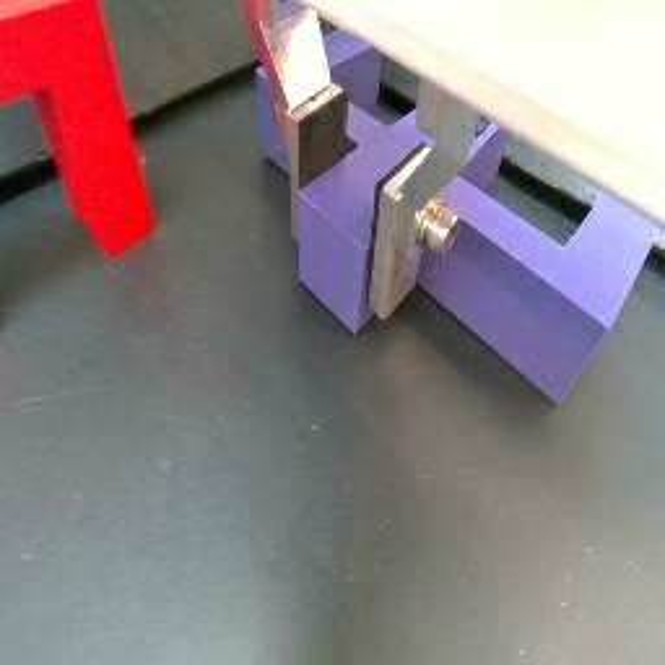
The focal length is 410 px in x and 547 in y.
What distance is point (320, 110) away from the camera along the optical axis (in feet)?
0.461

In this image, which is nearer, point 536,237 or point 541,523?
point 541,523

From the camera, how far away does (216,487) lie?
0.116 meters

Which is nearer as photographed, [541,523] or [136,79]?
[541,523]

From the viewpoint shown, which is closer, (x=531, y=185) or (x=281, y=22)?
(x=281, y=22)

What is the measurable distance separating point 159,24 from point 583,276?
0.704ft

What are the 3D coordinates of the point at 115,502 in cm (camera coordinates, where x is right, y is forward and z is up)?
(-5.8, 11.2, -3.5)

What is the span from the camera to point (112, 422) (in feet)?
0.408

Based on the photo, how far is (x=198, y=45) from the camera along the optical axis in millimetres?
220

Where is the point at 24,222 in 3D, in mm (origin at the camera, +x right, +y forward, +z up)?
(-126, 170, 36)

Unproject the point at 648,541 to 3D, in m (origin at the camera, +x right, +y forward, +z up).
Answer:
(0.091, 0.114, -0.044)

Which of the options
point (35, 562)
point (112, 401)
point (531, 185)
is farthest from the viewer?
point (531, 185)

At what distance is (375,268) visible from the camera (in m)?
0.137

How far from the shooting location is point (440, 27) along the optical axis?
0.070 metres

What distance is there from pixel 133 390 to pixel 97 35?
84 mm

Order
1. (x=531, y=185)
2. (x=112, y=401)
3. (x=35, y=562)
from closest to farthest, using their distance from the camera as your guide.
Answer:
1. (x=35, y=562)
2. (x=112, y=401)
3. (x=531, y=185)

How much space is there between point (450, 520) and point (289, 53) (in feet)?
0.395

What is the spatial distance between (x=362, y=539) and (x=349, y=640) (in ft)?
0.063

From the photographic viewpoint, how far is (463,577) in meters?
0.107

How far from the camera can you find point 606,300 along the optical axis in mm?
131

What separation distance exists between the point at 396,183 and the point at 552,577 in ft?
0.304

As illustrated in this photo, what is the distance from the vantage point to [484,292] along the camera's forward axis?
0.154 m

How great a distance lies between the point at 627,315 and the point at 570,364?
0.042 m
